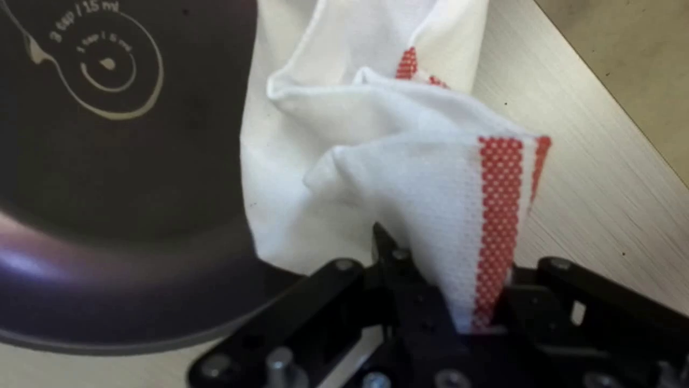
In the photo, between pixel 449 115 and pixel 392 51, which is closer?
pixel 449 115

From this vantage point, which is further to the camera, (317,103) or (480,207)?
(317,103)

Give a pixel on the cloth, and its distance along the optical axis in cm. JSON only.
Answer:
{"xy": [431, 177], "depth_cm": 10.9}

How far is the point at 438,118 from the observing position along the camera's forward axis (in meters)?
0.119

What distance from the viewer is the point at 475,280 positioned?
0.106 metres

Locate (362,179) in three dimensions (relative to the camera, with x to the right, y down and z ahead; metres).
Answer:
(0.005, -0.005, 0.126)

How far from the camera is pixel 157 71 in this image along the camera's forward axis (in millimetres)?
222

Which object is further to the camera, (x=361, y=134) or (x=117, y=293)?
(x=117, y=293)

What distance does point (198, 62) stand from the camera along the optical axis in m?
0.220

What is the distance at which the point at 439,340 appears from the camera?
0.085 m

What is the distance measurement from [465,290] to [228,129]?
17.2cm

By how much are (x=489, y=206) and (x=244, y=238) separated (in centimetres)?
18.0

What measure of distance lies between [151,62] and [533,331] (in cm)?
22.6

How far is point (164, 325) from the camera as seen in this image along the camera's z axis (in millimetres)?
223

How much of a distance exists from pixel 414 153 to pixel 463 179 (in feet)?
0.054

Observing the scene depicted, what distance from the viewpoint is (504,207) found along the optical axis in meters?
0.102

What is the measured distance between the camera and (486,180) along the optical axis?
0.331ft

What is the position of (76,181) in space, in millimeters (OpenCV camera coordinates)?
(-163, -9, 239)
